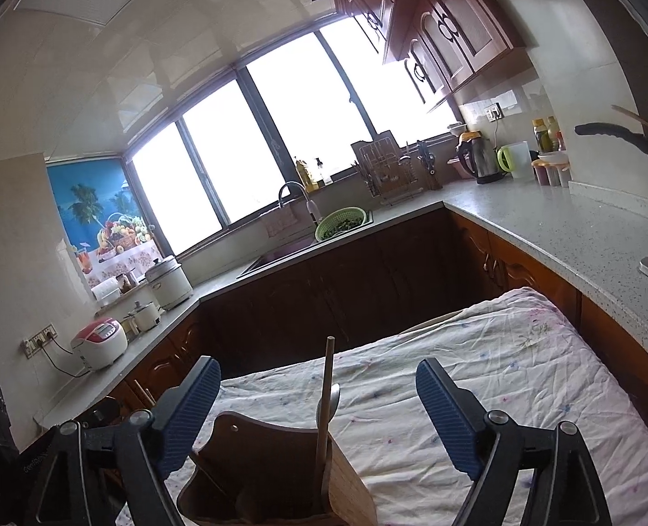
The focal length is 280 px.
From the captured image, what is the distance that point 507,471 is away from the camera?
4.3cm

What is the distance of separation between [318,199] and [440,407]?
1.80 m

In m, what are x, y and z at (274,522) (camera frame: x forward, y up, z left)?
(0.141, -0.194, 0.036)

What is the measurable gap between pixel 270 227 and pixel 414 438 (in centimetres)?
179.4

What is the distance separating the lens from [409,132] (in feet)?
5.87

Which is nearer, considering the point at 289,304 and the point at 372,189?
the point at 289,304

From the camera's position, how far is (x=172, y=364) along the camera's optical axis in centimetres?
118.2

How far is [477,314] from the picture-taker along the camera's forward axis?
447 millimetres

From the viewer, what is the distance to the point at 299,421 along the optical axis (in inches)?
15.68

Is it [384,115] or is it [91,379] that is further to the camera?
[384,115]

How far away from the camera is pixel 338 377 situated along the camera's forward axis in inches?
18.45

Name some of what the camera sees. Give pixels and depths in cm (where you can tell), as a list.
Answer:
- grey counter [561,244]
- light wooden stick [326,399]: 17.3 cm
- wooden utensil holder [283,485]: 17.8 cm

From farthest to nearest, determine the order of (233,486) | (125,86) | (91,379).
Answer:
(125,86), (91,379), (233,486)

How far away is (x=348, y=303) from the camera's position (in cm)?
143.3

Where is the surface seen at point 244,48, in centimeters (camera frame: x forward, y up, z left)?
(159.8, 163.8, 57.5)

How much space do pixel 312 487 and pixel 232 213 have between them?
2237 millimetres

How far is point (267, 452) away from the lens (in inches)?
7.54

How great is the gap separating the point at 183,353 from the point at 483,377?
139.4 cm
